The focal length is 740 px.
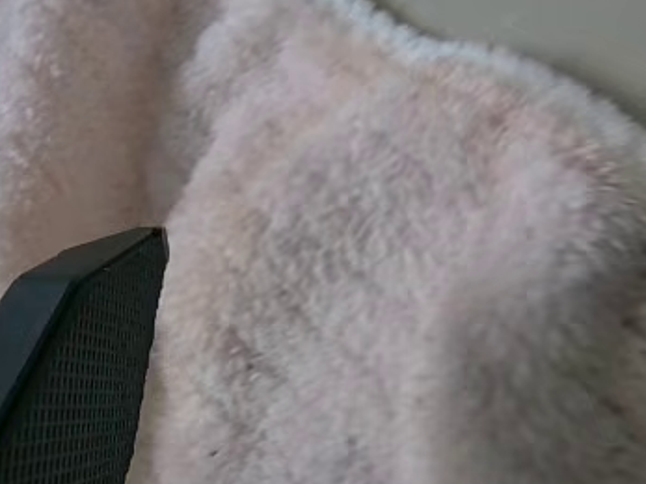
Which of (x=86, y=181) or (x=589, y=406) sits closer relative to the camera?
(x=589, y=406)

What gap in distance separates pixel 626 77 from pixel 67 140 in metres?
0.113

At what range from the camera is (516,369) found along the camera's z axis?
10.8cm

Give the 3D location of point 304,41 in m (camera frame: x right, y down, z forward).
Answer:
(-0.004, -0.044, 0.160)

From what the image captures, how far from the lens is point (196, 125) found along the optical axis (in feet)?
0.553

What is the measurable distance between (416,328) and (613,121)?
45mm

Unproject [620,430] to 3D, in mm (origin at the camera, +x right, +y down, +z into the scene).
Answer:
(40, 25, 100)

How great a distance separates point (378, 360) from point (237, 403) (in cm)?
3.0

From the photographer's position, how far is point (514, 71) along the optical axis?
125mm

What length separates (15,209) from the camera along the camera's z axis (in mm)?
151

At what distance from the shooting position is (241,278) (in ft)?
0.466

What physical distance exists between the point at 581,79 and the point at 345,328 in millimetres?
57

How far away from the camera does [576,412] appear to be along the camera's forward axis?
4.06 inches

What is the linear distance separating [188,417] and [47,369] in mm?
79

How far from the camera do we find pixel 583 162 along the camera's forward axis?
112mm

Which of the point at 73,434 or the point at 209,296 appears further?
the point at 209,296

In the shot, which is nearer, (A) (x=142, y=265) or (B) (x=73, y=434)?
(B) (x=73, y=434)

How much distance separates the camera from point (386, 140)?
0.447 feet

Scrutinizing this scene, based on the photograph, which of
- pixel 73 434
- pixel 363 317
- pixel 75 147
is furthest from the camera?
pixel 75 147

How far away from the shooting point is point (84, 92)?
0.164 metres

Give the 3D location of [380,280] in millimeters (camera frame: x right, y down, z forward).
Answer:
(10, 6, 127)

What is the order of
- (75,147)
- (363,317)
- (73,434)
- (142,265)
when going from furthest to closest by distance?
(75,147)
(363,317)
(142,265)
(73,434)
